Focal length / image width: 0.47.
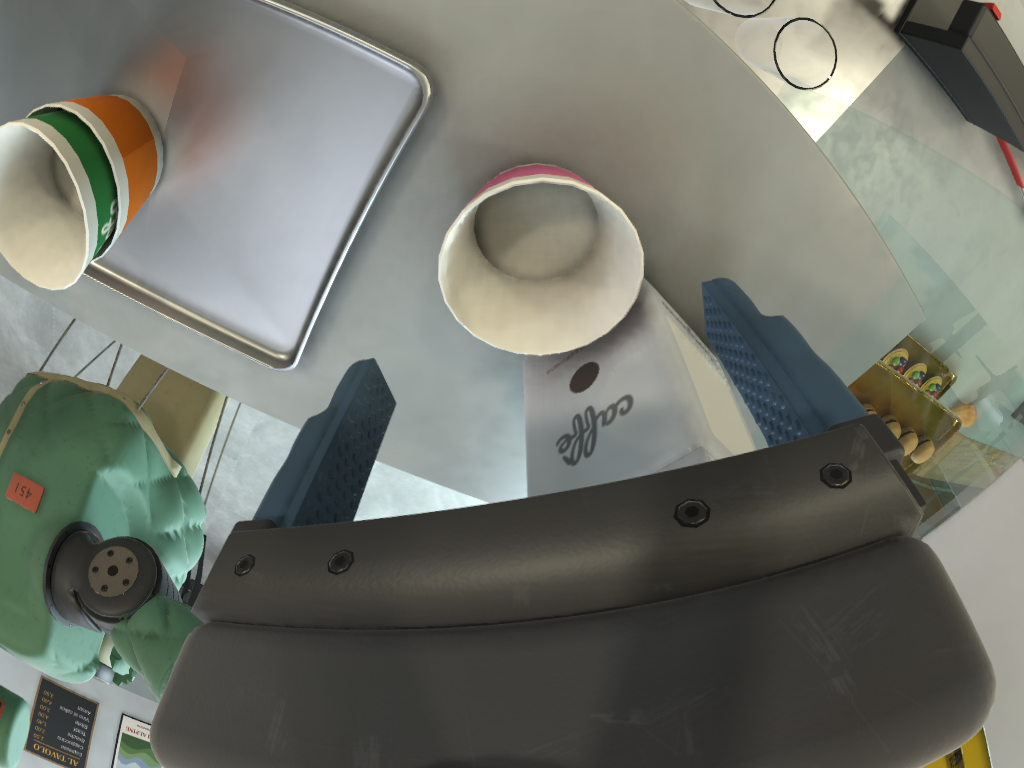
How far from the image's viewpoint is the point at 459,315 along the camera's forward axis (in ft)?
0.686

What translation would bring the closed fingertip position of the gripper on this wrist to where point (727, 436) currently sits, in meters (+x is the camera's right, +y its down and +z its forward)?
(0.083, 0.035, 0.039)

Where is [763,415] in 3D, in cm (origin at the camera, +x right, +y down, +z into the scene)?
(5.9, 0.7, 10.3)

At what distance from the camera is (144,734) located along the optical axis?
102.74 inches

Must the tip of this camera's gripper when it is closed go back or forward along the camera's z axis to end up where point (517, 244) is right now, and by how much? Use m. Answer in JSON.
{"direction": "forward", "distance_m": 0.083}

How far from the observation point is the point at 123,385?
2.768 feet

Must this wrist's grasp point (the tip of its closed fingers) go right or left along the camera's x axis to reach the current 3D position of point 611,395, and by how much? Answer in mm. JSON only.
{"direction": "right", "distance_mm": 35}

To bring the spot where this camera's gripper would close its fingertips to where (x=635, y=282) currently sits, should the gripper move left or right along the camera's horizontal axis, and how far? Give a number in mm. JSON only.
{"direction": "right", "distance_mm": 44}

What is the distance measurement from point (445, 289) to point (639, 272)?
82 millimetres

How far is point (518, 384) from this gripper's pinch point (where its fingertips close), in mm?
155

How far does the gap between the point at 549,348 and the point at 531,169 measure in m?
0.082

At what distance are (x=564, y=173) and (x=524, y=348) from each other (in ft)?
0.268

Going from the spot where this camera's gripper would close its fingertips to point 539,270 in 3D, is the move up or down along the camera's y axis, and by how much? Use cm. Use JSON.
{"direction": "up", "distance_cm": 4.7}

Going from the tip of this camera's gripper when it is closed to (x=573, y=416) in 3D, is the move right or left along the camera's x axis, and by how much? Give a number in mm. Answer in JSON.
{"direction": "right", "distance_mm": 20}

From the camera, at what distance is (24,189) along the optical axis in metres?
0.140

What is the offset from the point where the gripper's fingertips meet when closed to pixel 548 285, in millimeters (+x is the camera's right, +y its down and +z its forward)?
(11, -39, 95)

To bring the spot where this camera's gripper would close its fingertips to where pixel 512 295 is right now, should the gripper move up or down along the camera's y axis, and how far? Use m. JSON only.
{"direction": "up", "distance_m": 0.032}

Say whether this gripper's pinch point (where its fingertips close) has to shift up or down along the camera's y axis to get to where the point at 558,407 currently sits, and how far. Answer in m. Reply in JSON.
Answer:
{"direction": "down", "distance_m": 0.024}

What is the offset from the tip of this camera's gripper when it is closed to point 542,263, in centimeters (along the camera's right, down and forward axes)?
(0.7, -5.0, 9.1)

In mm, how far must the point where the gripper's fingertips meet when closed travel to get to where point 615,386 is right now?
68
